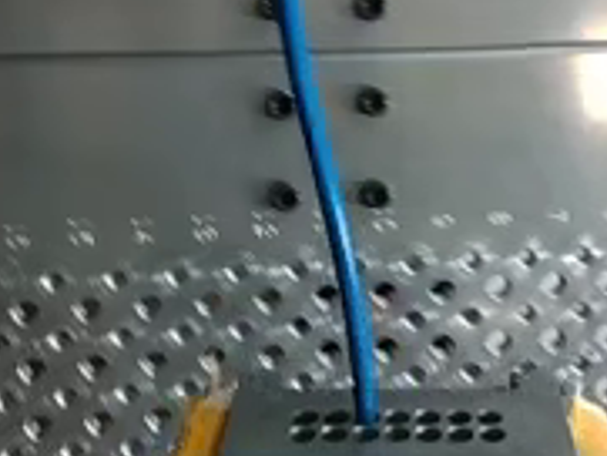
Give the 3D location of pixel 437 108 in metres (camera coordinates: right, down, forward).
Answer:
(0.044, -0.039, 0.334)

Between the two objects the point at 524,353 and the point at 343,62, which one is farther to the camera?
the point at 524,353

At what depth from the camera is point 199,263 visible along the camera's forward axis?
34.1 centimetres

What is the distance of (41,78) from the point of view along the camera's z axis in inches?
12.96

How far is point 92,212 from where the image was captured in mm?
337

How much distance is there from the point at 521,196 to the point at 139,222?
0.422ft

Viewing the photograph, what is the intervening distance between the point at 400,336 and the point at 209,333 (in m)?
0.07

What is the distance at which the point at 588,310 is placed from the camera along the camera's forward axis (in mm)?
351

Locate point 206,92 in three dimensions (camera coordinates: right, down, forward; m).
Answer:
(-0.031, -0.043, 0.331)

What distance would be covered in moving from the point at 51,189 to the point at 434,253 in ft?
0.42

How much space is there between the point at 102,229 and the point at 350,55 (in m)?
0.10

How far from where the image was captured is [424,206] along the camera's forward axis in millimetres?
340

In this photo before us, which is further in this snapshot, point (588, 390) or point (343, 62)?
point (588, 390)

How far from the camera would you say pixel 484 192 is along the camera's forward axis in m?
0.34

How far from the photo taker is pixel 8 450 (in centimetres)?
35.2

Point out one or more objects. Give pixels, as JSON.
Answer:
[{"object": "blue cable", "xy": [323, 142]}, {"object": "grey connector", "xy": [400, 454]}]

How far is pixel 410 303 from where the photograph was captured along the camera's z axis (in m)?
0.35
